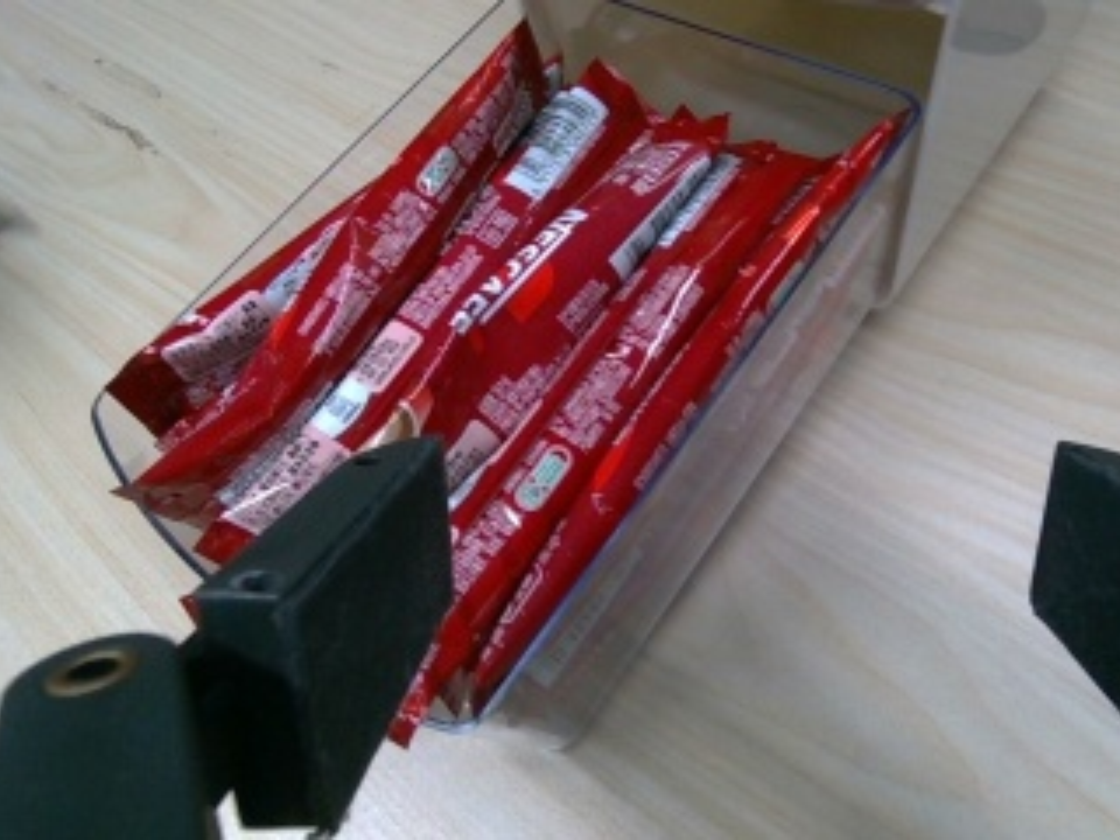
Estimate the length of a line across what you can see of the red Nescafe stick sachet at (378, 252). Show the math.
True size ≈ 14.4 cm
Edges: (166, 511), (537, 60)
Size in the image = √((537 - 166)² + (511 - 60)²) = 584 px
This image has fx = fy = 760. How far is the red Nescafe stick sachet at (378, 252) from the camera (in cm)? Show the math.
Depth = focal length · true size / size in the image = 760 · 14.4 / 584 = 18.7 cm
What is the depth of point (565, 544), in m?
0.136
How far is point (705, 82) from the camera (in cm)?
20.5
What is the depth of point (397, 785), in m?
0.177
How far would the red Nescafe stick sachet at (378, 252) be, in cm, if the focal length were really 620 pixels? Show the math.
Depth = focal length · true size / size in the image = 620 · 14.4 / 584 = 15.3 cm
